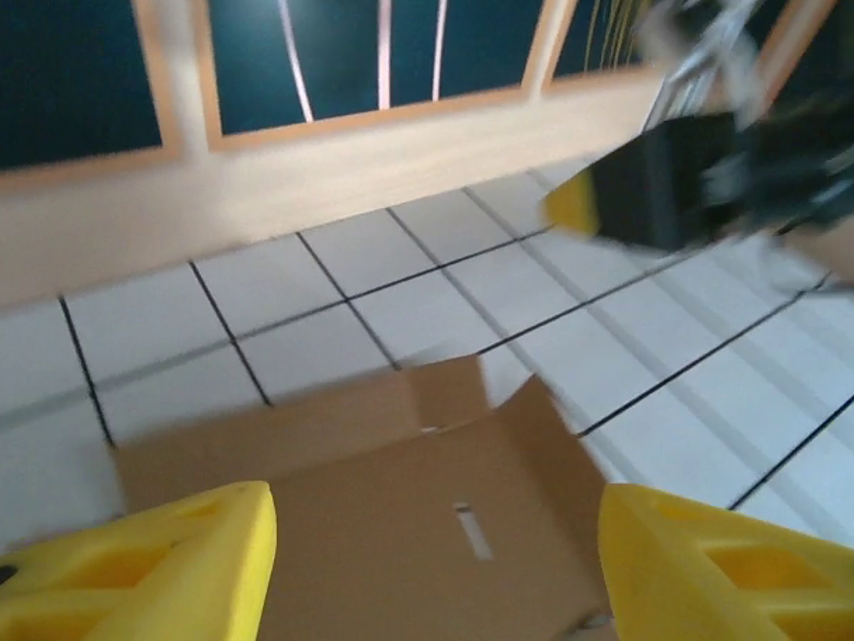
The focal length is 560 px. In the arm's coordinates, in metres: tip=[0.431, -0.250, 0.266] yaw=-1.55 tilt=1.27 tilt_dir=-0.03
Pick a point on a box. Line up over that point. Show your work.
Box: at (437, 513)
Going straight down, the gripper lands: below the image
Offset right in the image: about 0.043 m
Offset up in the image: about 0.122 m
Image right, in the arm's axes = (cos(yaw), sin(yaw)) = (cos(-1.55), sin(-1.55)) = (0.021, -1.000)
Image up, in the arm's axes = (-sin(yaw), cos(yaw)) = (1.000, 0.021)
Move = offset right * image right + offset up * image up = 0.043 * (0.021, -1.000) + 0.122 * (1.000, 0.021) = (0.123, -0.040) m
New position = tip + move = (0.431, -0.250) + (0.123, -0.040) = (0.554, -0.290) m
Length of the move = sqrt(0.123^2 + (-0.040)^2) = 0.129 m
Lined up to begin with (within 0.02 m)? 0.129 >= 0.02, so no
